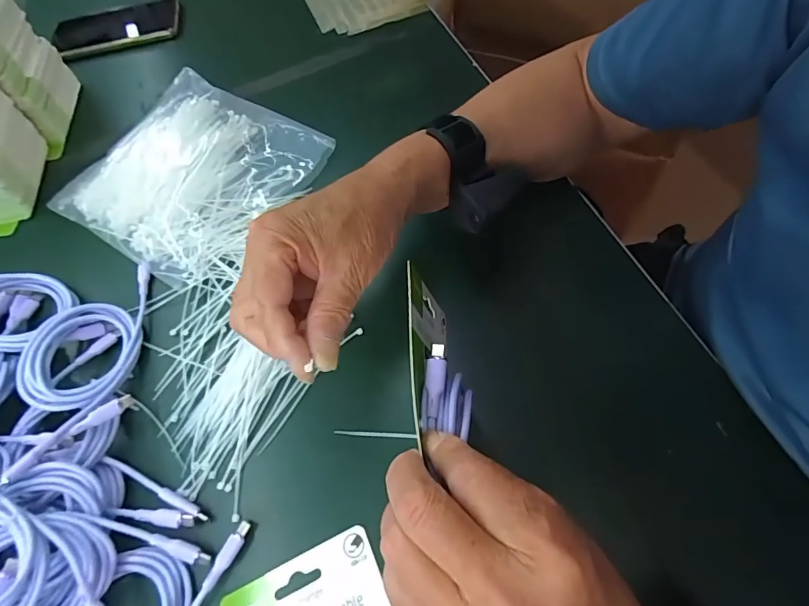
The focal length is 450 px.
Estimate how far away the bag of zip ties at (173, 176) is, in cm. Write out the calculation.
Endpoints: (48, 206), (334, 142)
Actual size ≈ 29.0 cm
Apparent size = √((334 - 48)² + (206 - 142)²) = 293 px
Distance from the camera = focal length · actual size / apparent size = 450 · 29.0 / 293 = 44.5 cm
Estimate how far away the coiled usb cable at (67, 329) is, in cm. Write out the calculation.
Endpoints: (144, 265), (29, 406)
Actual size ≈ 14.5 cm
Apparent size = √((144 - 29)² + (406 - 265)²) = 182 px
Distance from the camera = focal length · actual size / apparent size = 450 · 14.5 / 182 = 35.9 cm
